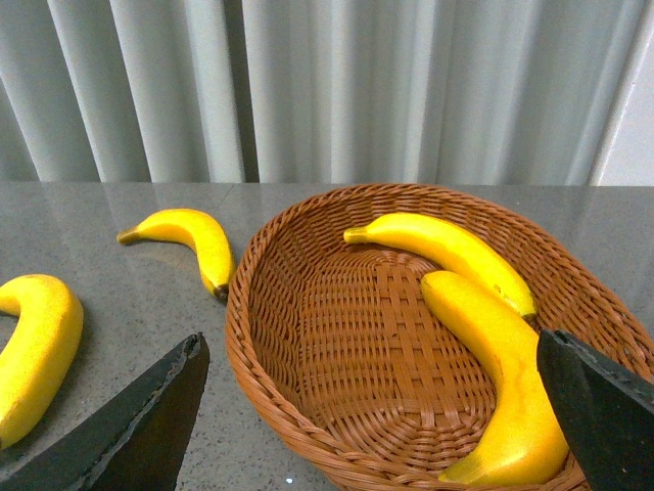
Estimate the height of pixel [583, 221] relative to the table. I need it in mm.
About 0mm
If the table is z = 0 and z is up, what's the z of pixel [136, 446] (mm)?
About 165mm
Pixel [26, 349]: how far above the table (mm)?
About 36mm
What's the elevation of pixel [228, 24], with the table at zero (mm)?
About 219mm
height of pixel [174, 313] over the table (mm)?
About 0mm
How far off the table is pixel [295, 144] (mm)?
About 48mm
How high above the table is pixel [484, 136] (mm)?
About 64mm
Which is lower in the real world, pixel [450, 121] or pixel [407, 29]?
Pixel [450, 121]
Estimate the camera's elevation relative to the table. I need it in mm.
About 228mm
